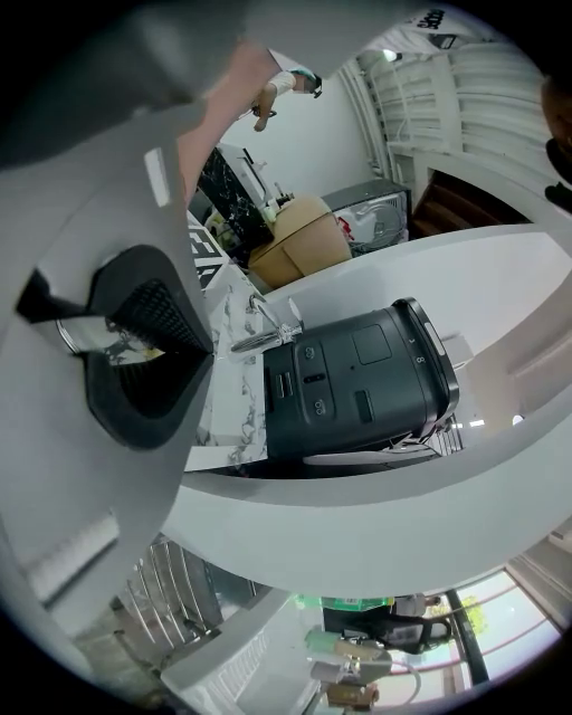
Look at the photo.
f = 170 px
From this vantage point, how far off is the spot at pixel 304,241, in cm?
Around 66.8 centimetres

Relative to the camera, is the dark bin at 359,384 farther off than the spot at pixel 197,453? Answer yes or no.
Yes

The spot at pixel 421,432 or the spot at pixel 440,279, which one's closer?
The spot at pixel 421,432

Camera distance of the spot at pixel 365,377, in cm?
Around 58.5 centimetres

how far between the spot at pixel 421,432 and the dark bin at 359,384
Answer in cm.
Around 33.7 centimetres

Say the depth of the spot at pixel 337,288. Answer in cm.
Around 79.3 centimetres

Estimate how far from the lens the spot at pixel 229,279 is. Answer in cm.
Around 42.1 centimetres

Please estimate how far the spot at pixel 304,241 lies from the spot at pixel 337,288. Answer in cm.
Around 27.6 centimetres

